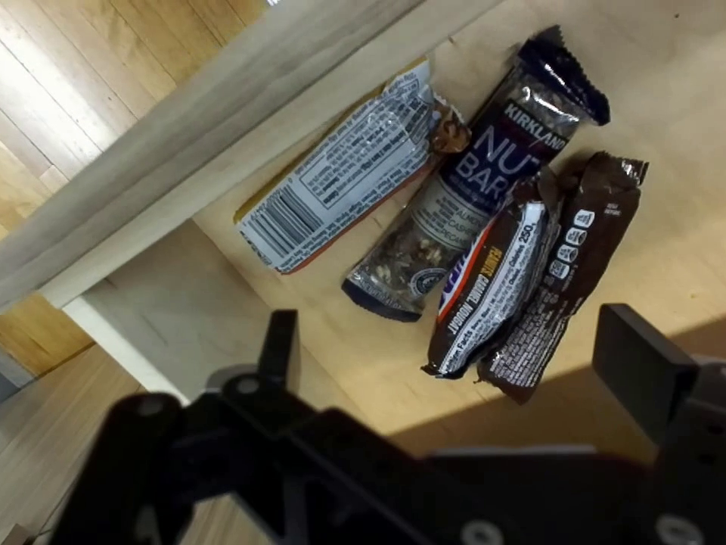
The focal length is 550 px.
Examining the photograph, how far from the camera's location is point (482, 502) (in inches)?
3.05

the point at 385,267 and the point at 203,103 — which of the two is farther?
the point at 385,267

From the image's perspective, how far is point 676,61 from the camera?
22.6cm

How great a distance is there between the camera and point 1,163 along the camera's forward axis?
124.6cm

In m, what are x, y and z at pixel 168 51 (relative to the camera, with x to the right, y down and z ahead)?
(-0.371, -0.420, 1.043)

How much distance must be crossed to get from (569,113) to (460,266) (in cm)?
7.9

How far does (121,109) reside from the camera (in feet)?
3.680

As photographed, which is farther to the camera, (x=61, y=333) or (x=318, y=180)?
(x=61, y=333)

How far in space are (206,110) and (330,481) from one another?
109 millimetres

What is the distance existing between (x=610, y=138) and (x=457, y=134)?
0.072 metres

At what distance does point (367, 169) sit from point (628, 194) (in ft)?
0.346

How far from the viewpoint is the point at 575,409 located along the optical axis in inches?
12.57

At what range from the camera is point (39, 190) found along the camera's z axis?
126.1 centimetres

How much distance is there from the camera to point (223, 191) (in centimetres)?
17.5

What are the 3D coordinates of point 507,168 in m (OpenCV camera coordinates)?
(0.061, -0.044, 0.238)

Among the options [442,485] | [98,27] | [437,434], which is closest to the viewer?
[442,485]

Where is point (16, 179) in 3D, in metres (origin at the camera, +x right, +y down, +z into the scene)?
(-0.805, -0.217, 1.259)

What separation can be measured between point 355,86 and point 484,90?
0.368ft

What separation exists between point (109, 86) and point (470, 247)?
1.081 metres

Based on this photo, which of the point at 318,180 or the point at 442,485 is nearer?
the point at 442,485

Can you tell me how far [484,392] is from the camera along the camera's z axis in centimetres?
33.5

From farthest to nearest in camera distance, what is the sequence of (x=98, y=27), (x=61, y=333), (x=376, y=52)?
1. (x=61, y=333)
2. (x=98, y=27)
3. (x=376, y=52)

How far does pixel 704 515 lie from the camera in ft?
0.247
